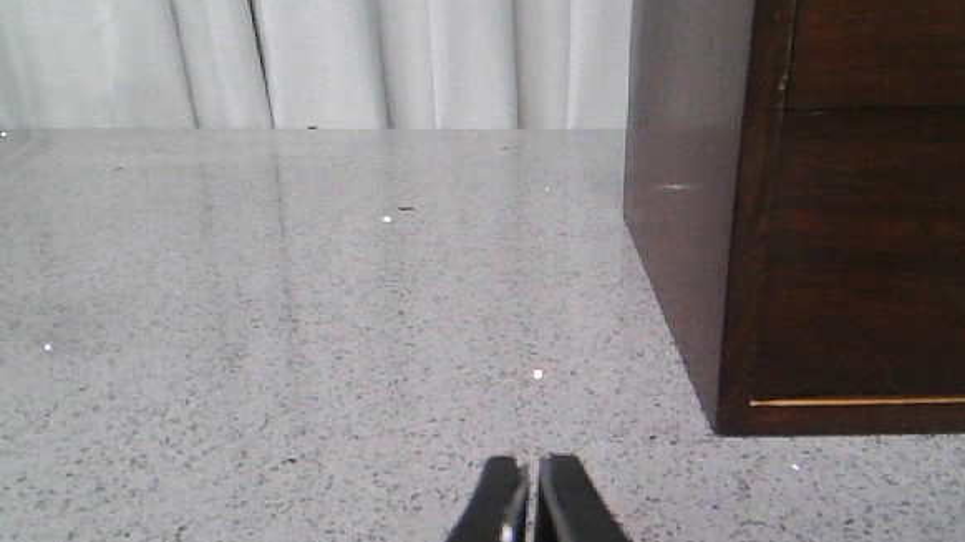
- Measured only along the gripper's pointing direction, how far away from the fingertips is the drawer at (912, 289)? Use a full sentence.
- For the fingertips to be even with the drawer at (912, 289), the arm must advance 6.0 in.
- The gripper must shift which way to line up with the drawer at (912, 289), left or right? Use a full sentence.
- Relative to my fingers, the drawer at (912, 289) is on my right.
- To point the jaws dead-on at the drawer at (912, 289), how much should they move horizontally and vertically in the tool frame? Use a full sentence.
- In the gripper's own frame, pointing the fingers straight at the drawer at (912, 289) calls for a shift of 5.0 in to the right and 1.0 in down.
